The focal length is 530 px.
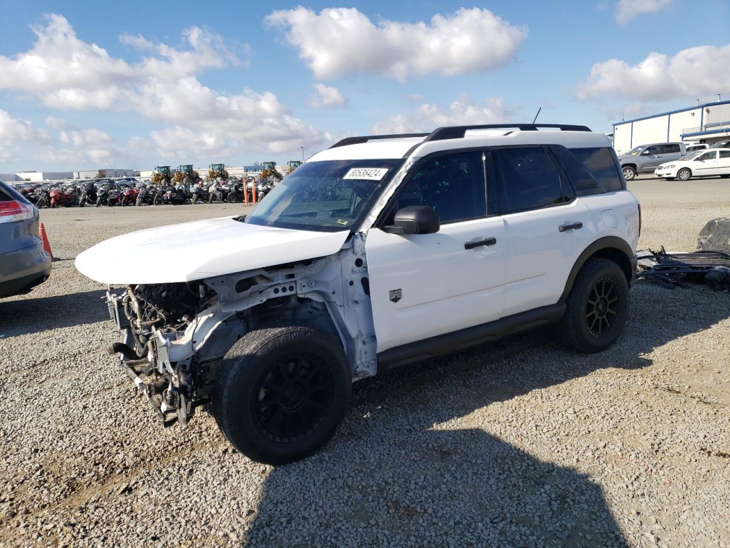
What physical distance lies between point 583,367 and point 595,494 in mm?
1771

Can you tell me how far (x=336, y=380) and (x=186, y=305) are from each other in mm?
1050

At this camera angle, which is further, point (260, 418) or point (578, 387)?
point (578, 387)

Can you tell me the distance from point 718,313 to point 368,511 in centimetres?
494

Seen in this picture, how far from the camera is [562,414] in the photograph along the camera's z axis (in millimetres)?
3678

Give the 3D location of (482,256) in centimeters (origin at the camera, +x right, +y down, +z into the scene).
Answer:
(84, -13, 381)

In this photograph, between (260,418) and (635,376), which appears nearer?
(260,418)

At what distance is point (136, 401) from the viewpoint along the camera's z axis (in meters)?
4.03

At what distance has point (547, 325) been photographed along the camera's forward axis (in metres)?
4.43

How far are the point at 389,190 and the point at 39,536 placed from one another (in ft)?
8.97

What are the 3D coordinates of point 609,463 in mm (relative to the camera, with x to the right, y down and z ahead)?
(1431, 1111, 3107)

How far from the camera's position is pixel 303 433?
10.5 ft

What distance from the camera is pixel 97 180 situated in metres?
47.6

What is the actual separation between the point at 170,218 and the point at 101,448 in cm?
1698

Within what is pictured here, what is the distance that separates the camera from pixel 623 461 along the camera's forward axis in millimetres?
3123

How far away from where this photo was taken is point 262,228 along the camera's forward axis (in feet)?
12.5

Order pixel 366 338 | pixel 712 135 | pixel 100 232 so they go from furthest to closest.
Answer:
pixel 712 135, pixel 100 232, pixel 366 338

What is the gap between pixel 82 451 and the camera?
3.39 m

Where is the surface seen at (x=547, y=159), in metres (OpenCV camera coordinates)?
(1.54, -0.97, 4.48)

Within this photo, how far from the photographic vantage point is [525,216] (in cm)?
412

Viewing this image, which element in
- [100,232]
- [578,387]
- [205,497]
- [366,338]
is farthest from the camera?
[100,232]

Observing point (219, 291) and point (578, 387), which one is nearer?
point (219, 291)

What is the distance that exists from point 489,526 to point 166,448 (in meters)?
2.04
